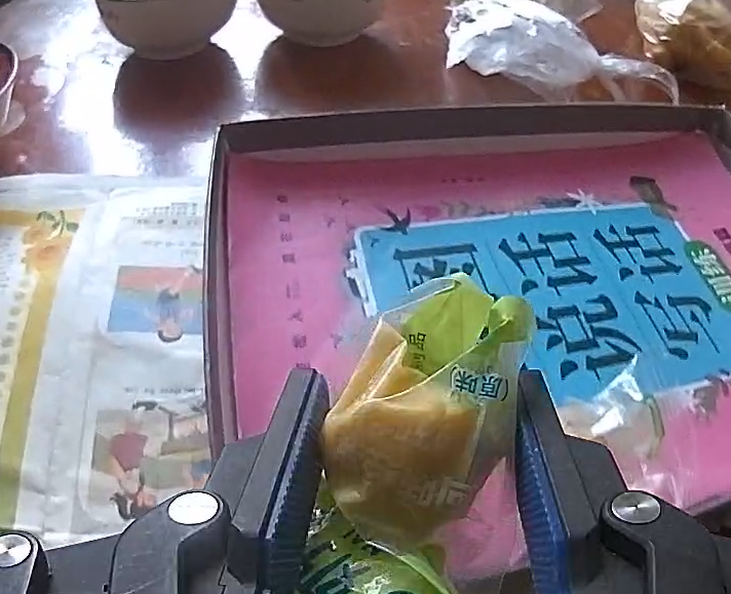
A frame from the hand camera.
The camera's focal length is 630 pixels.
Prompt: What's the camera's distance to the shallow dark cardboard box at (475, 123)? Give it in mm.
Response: approx. 321 mm

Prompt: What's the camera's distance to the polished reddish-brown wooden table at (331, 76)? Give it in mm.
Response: approx. 420 mm

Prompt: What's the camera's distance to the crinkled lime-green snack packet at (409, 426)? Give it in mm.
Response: approx. 100 mm

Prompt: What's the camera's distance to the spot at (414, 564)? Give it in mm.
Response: approx. 95 mm

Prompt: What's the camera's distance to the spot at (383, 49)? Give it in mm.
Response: approx. 453 mm

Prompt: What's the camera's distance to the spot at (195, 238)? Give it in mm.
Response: approx. 294 mm

